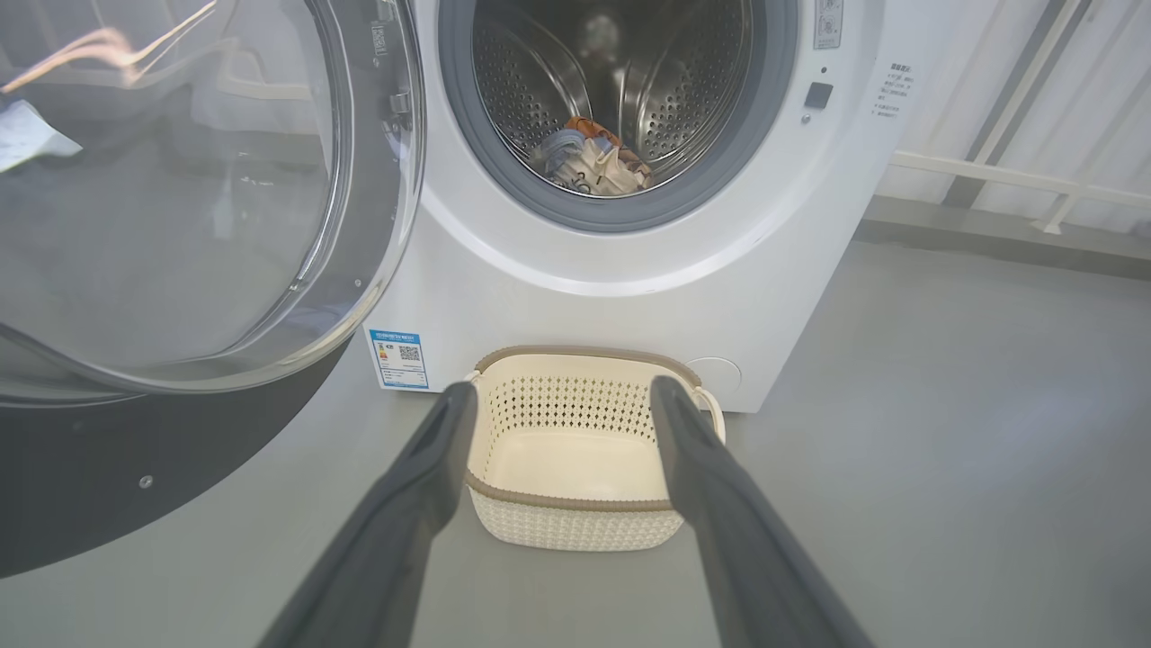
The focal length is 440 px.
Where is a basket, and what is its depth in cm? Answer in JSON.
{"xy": [565, 469], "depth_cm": 57.0}
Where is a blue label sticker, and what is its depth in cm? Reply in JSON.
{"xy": [397, 347], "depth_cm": 57.5}
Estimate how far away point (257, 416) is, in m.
0.29
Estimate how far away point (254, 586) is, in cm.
42.3
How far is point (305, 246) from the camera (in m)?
0.31
